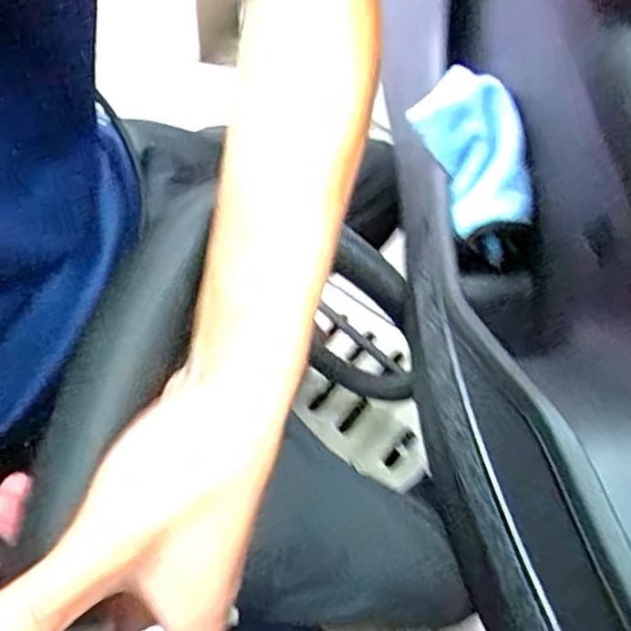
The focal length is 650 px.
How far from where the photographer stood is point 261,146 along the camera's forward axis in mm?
315

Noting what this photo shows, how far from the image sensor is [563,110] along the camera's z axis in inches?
18.87

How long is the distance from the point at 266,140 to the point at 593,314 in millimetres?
278

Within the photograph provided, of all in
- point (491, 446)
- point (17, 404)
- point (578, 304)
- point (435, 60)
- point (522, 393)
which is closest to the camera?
point (17, 404)

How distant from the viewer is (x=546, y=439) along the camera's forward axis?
1.177 feet

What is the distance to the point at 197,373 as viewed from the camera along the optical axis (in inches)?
9.60

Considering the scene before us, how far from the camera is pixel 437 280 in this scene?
50.1cm

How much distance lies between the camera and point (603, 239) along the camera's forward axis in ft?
1.429

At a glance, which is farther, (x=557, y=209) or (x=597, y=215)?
(x=557, y=209)

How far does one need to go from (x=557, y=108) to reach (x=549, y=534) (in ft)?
1.004

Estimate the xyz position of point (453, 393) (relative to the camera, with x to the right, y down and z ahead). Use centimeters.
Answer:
(10.0, 5.6, 47.3)

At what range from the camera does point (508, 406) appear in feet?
1.299

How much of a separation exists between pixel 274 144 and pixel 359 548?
0.379 m

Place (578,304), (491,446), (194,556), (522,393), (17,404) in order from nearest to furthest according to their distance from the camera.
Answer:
(194,556) < (17,404) < (522,393) < (491,446) < (578,304)

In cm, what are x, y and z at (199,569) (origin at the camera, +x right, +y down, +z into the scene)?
(-4.1, 8.9, 23.0)

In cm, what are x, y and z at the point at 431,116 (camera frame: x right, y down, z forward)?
(9.9, -16.9, 55.4)

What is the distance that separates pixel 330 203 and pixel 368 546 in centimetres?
37.0

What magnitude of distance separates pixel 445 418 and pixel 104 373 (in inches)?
12.08

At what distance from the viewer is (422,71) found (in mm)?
601

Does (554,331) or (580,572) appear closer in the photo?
(580,572)

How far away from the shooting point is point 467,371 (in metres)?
0.442

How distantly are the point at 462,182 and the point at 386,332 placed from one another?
66.7 cm

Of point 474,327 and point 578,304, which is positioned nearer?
point 474,327
